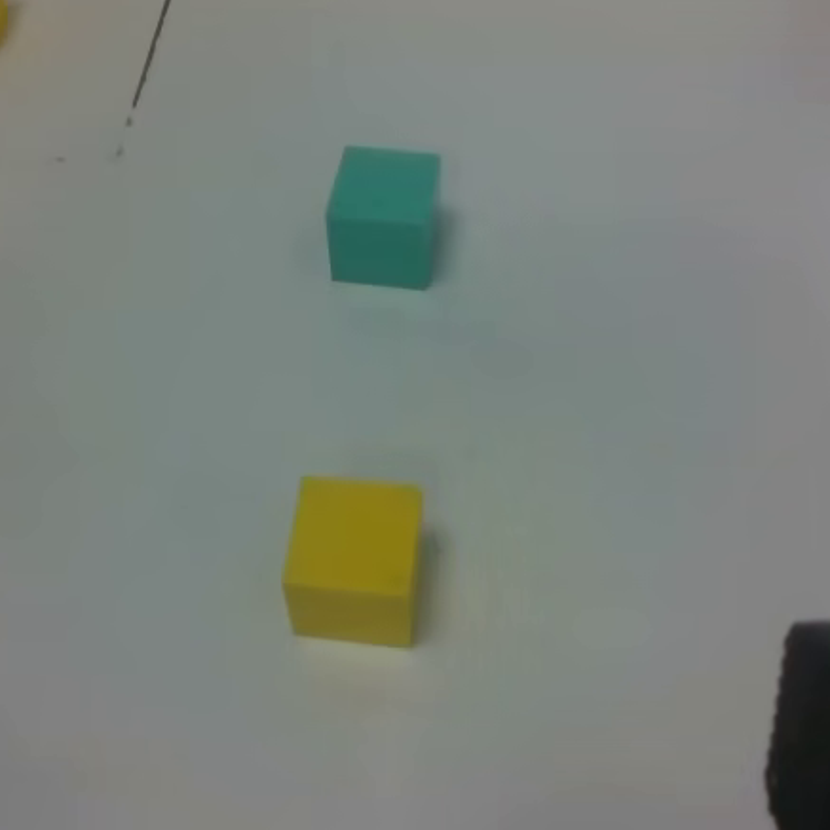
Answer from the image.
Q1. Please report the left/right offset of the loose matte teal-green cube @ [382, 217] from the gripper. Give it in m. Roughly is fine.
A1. Right: 0.02 meters

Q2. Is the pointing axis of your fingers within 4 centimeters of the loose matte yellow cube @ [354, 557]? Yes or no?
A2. No

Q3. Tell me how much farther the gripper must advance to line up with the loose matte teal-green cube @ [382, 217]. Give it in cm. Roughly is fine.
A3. About 30 centimeters

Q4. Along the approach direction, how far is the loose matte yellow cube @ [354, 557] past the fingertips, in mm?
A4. About 181 millimeters

